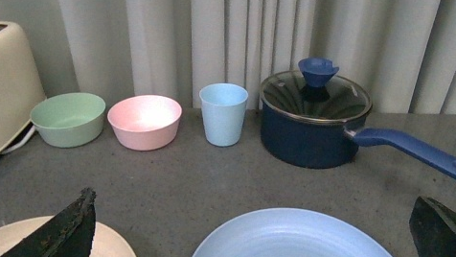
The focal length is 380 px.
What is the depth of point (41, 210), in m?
0.489
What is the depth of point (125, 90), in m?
0.744
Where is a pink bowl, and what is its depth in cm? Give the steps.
Pixel: (145, 121)
Opposite edges: (110, 122), (178, 122)
Apparent size = 178 - 110 = 68 px
Physical size ~ 11.0 cm
Distance = focal length * physical size / apparent size = 380 * 11.0 / 68 = 61.5 cm
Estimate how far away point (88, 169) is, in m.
0.562
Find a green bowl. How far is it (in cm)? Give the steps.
Pixel: (72, 128)
Opposite edges: (33, 123), (103, 117)
Apparent size = sqrt((103 - 33)**2 + (123 - 117)**2) = 70 px
Physical size ~ 11.0 cm
Distance = focal length * physical size / apparent size = 380 * 11.0 / 70 = 59.7 cm
